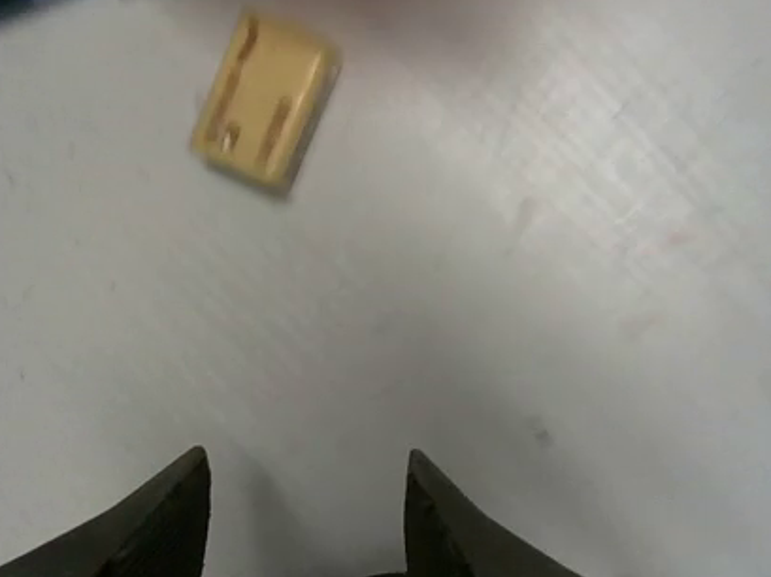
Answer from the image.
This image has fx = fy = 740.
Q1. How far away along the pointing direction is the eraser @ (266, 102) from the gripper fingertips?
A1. 2.6 inches

